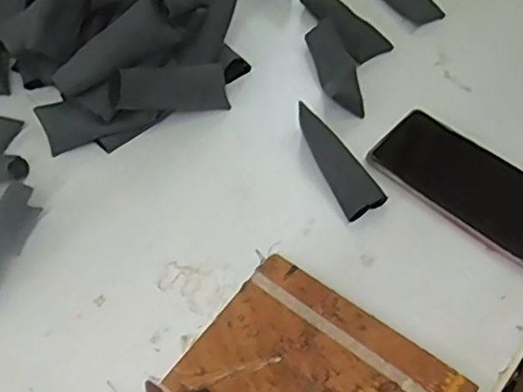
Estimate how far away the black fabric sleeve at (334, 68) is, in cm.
54.7
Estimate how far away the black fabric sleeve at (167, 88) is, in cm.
51.9
